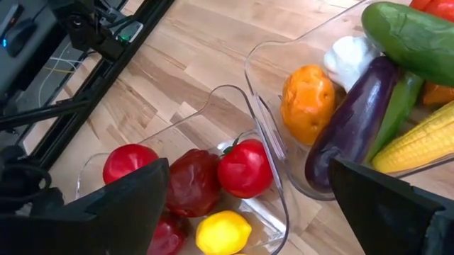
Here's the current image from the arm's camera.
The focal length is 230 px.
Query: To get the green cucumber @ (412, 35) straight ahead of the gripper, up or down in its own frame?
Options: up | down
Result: up
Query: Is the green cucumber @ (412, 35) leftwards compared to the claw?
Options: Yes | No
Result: No
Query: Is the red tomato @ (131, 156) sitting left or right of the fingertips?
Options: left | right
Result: left
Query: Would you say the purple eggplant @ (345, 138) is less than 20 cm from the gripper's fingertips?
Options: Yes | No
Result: Yes
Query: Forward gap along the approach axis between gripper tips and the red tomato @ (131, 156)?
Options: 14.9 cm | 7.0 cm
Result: 14.9 cm
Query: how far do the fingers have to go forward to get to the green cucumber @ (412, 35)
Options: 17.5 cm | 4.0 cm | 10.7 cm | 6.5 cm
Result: 10.7 cm
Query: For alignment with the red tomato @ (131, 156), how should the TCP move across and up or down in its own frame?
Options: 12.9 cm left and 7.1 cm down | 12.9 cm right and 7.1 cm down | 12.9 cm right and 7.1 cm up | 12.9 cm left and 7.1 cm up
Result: 12.9 cm left and 7.1 cm down
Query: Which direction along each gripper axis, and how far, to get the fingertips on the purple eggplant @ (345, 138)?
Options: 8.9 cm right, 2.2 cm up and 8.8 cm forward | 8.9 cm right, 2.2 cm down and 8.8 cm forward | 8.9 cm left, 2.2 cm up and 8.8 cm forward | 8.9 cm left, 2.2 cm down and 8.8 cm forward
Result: 8.9 cm right, 2.2 cm down and 8.8 cm forward
